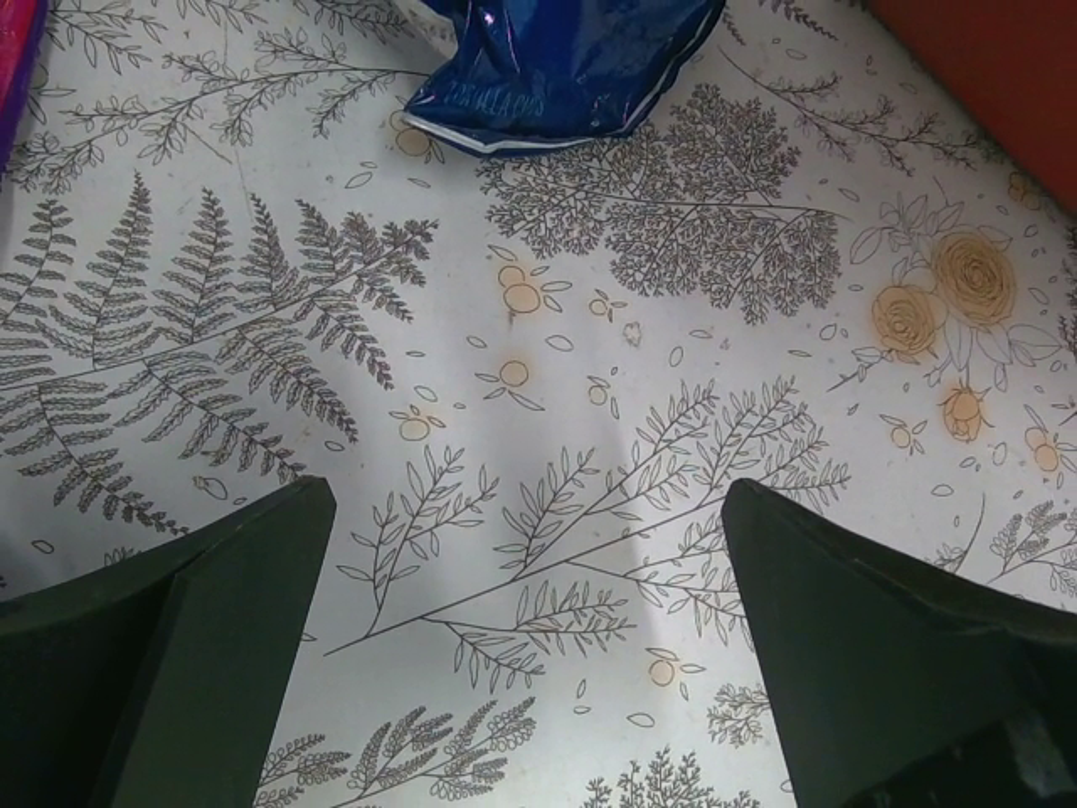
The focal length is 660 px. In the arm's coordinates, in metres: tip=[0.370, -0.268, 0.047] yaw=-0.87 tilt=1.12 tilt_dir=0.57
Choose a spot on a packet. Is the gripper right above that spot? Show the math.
Packet: pixel (544, 74)
Where the gripper would land: (493, 509)
Offset right in the picture ≈ 0.004 m
Offset up in the picture ≈ 0.113 m
Picture right, in the arm's axes = (cos(yaw), sin(yaw)) = (cos(-0.87), sin(-0.87)) = (0.645, -0.764)
Picture up, in the arm's axes = (-sin(yaw), cos(yaw)) = (0.764, 0.645)
Move = offset right × picture right + offset up × picture up = 0.004 × (0.645, -0.764) + 0.113 × (0.764, 0.645) = (0.089, 0.070) m
New position = tip + move = (0.370, -0.268) + (0.089, 0.070) = (0.459, -0.198) m
Length of the move = √(0.089² + 0.070²) = 0.113 m
Lined up (within 0.02 m)? 0.113 ≥ 0.02, so no
